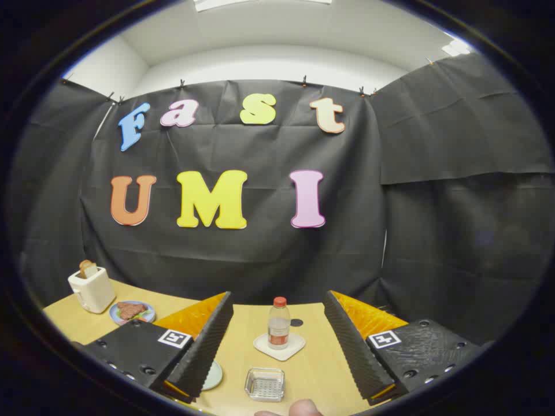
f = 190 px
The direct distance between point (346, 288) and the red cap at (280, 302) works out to 66.7 centimetres.
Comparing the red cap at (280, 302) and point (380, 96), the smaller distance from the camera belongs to the red cap at (280, 302).
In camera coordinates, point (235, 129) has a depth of 89.1 centimetres.
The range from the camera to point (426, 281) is 58.0 centimetres.
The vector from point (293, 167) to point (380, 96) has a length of 88.4 centimetres.
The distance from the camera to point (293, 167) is 93.4 centimetres.
